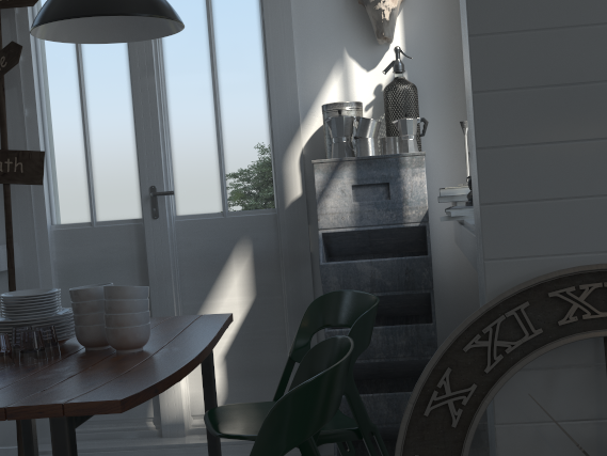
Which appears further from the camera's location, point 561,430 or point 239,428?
point 239,428

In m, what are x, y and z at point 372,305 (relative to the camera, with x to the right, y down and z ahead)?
(0.25, 0.28, 3.38)

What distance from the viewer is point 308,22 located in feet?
16.0

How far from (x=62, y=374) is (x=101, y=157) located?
8.49 feet

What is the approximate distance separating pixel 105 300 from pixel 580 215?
4.79 ft

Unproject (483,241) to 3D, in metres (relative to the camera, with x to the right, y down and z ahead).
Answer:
(0.48, 0.04, 2.51)

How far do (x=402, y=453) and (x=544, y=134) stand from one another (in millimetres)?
914

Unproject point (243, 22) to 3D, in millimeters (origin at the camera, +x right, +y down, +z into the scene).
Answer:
(-312, -1072, 4981)

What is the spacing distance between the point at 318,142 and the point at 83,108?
1276 millimetres

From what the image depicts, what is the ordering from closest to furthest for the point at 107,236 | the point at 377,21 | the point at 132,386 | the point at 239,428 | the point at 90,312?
the point at 132,386 < the point at 90,312 < the point at 239,428 < the point at 377,21 < the point at 107,236

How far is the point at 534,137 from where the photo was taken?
8.13ft

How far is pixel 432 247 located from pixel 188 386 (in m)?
1.50

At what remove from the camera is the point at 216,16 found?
4995 mm

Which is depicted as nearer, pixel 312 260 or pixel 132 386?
pixel 132 386

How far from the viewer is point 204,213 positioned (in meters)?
5.05

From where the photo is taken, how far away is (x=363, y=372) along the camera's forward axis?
439 centimetres

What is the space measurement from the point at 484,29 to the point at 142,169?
9.35 ft

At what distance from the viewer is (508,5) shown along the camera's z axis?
2.47 metres

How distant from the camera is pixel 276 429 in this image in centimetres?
201

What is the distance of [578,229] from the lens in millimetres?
2478

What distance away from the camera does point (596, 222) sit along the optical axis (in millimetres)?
2470

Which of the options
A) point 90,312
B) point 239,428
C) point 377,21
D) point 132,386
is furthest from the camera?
point 377,21

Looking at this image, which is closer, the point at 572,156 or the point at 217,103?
the point at 572,156
